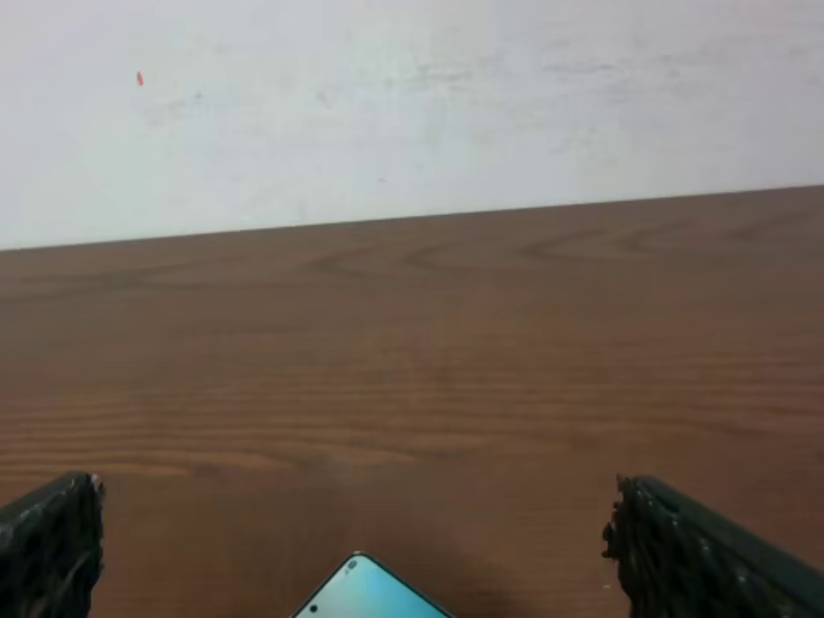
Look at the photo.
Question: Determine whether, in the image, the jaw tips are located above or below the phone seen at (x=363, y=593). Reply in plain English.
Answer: The jaw tips appear above the phone seen at (x=363, y=593) in the image.

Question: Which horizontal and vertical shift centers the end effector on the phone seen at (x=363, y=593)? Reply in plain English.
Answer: Shift it 0.2in to the right and 5.9in down.

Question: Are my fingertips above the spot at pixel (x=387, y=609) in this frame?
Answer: Yes.

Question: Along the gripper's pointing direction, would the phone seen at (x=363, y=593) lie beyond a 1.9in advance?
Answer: yes

